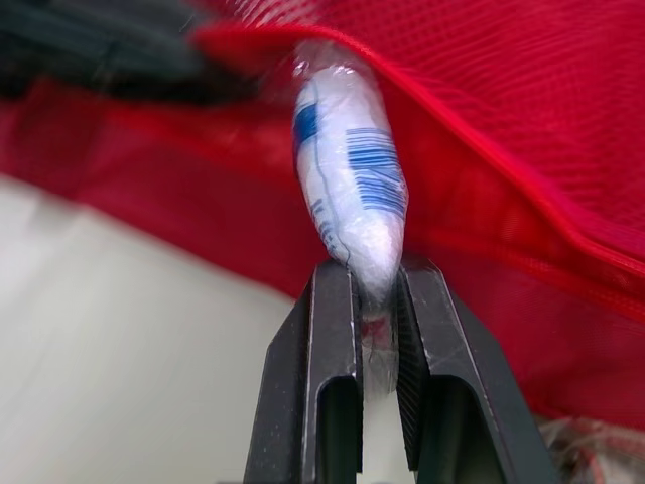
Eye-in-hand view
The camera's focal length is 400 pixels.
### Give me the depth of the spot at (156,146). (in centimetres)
Approximately 12.9 centimetres

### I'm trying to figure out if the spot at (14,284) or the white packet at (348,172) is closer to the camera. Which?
The white packet at (348,172)

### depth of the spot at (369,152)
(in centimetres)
Approximately 8.6 centimetres

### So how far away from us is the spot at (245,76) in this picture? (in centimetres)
Approximately 10.7 centimetres

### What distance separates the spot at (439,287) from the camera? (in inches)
Approximately 2.9 inches

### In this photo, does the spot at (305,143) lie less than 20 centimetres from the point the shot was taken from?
Yes

